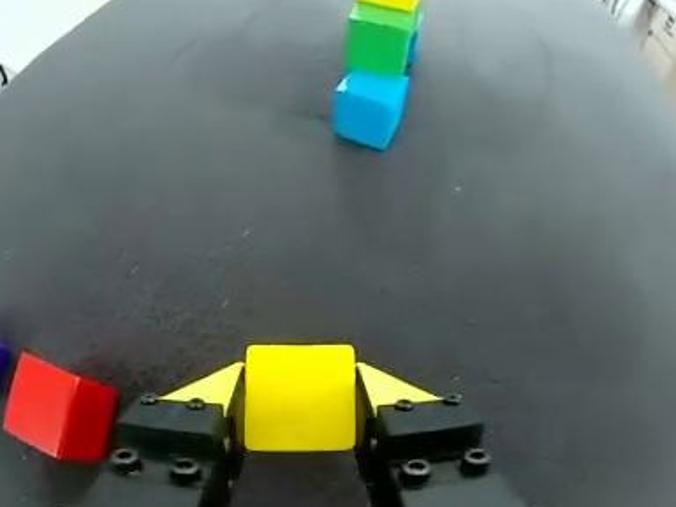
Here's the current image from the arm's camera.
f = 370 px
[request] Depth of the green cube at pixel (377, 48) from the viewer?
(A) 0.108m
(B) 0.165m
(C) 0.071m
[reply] (B) 0.165m
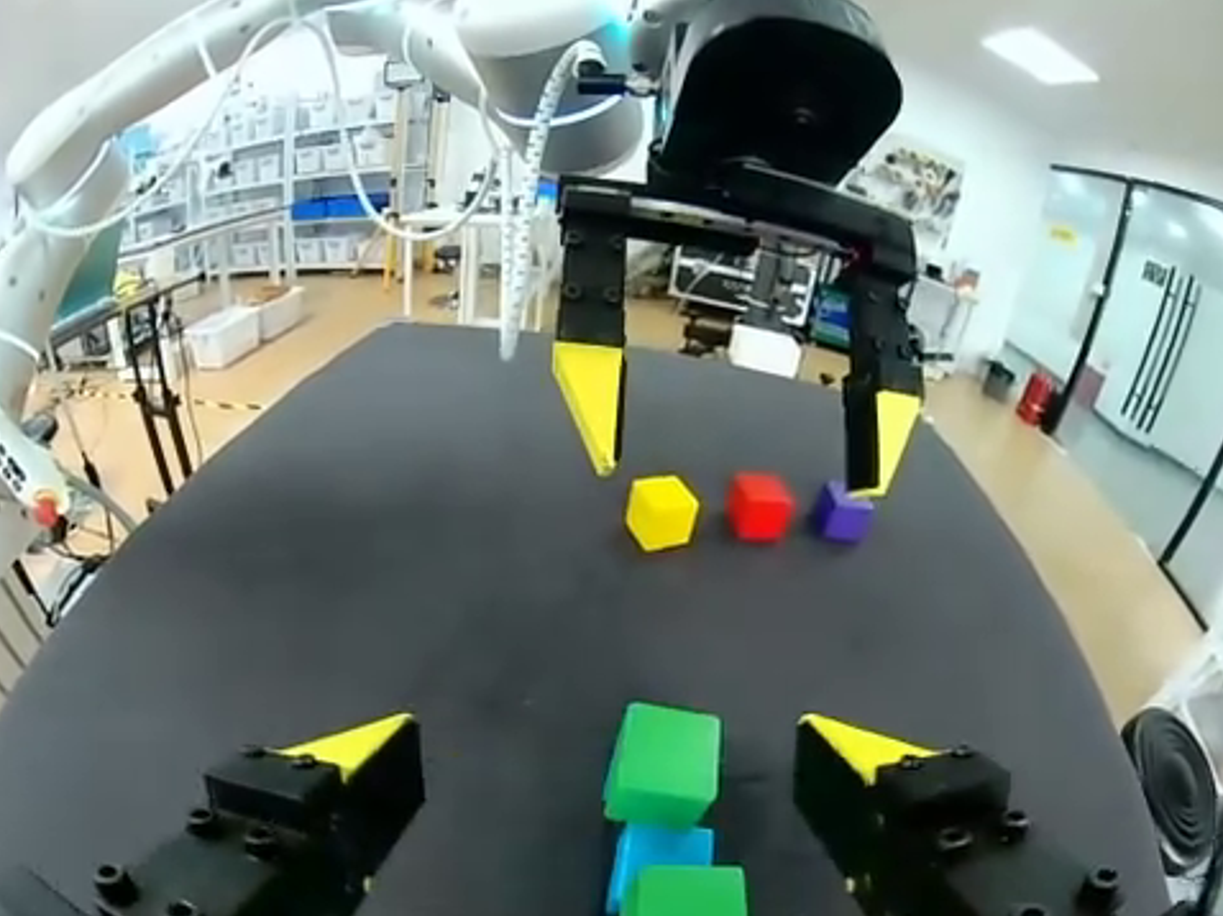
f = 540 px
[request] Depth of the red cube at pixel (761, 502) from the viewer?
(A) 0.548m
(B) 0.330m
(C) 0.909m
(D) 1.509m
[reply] (B) 0.330m
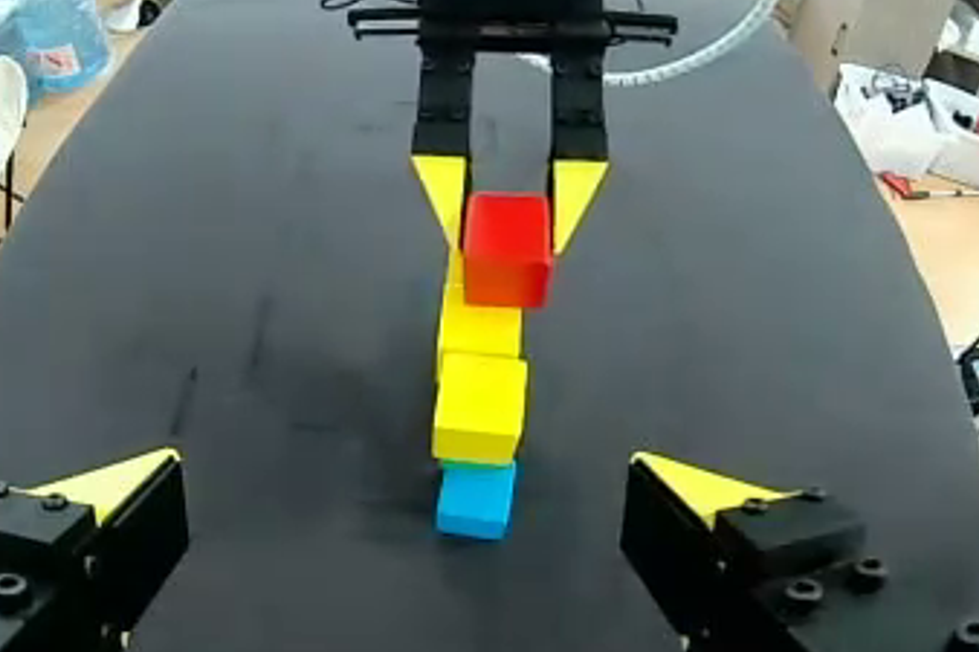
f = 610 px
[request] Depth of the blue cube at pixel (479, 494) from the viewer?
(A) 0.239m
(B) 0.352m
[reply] (A) 0.239m
